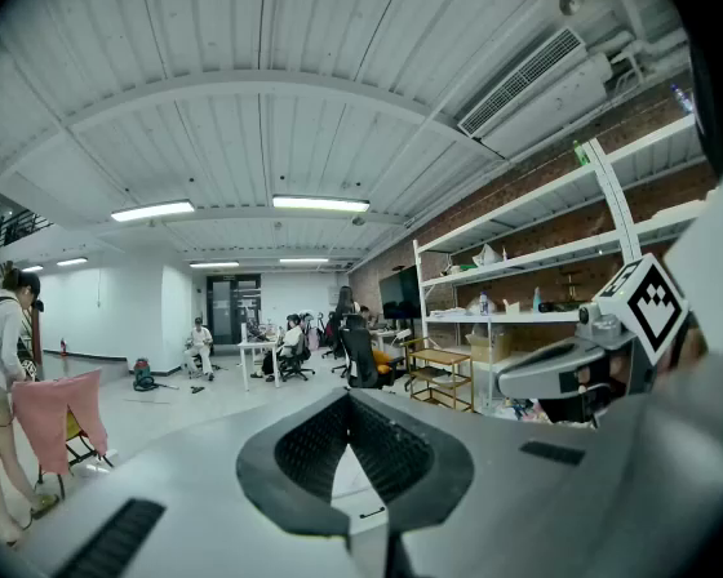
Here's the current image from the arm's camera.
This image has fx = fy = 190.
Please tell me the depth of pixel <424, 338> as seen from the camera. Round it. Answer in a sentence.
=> I'd say 2.2 m.
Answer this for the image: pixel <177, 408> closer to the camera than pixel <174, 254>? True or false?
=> True.
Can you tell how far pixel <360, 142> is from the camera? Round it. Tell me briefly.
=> Looks like 1.8 m.
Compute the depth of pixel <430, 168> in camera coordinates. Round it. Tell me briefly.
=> Around 2.3 m.
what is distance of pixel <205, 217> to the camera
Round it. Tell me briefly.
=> Maybe 2.3 m.
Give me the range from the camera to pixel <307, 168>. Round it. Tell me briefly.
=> About 2.1 m from the camera.
